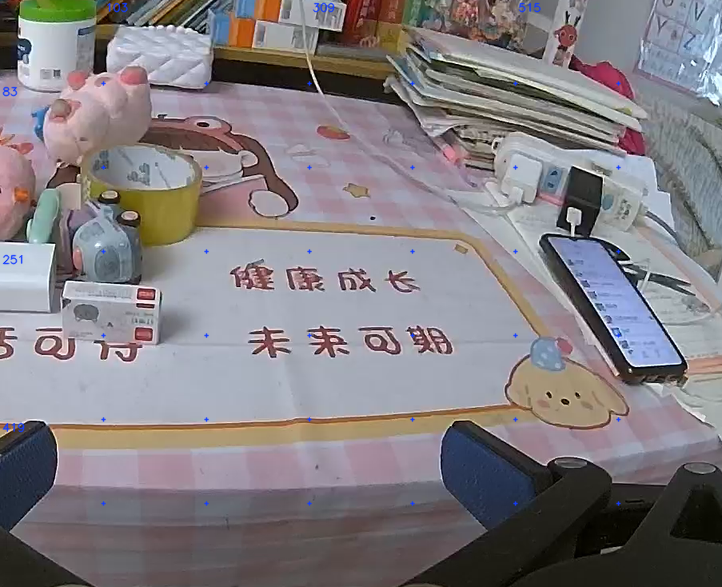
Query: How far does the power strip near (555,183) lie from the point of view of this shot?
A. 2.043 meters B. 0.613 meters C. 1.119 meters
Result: B
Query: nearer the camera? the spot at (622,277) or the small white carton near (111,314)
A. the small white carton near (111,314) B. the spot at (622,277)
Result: A
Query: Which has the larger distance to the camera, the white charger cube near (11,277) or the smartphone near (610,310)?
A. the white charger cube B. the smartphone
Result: B
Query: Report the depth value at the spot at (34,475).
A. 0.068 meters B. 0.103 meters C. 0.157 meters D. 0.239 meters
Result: B
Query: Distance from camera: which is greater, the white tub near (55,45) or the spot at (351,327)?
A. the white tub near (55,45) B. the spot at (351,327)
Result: A
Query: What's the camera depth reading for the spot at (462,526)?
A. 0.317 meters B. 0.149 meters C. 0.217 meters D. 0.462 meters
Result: A
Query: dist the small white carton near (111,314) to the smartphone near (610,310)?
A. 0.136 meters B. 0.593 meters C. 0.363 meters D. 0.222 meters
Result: C
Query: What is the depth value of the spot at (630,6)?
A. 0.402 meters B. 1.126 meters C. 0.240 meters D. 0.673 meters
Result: B
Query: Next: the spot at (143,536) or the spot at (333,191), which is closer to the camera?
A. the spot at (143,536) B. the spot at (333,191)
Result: A
